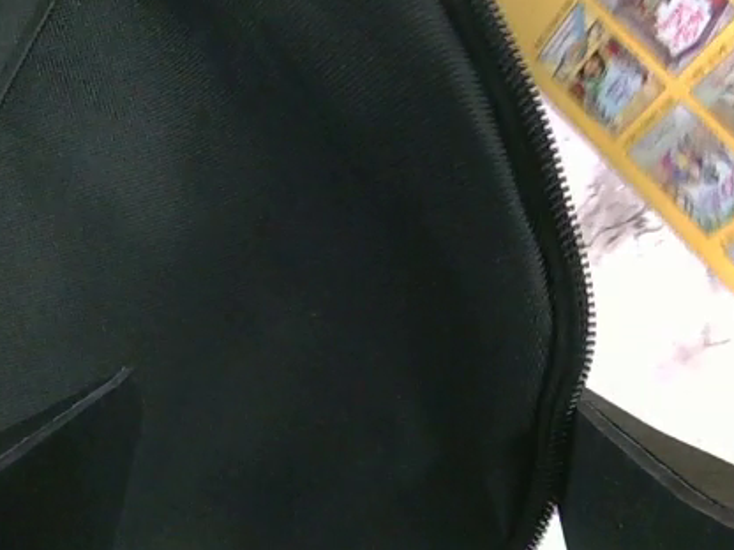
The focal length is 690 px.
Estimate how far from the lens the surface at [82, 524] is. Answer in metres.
Approx. 0.117 metres

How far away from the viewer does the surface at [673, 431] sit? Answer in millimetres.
Approx. 310 millimetres

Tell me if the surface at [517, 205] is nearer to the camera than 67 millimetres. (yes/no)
No

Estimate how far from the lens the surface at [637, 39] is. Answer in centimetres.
Approx. 17.5 centimetres

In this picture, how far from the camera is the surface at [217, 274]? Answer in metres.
Approx. 0.203 metres

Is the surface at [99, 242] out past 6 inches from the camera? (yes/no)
Yes

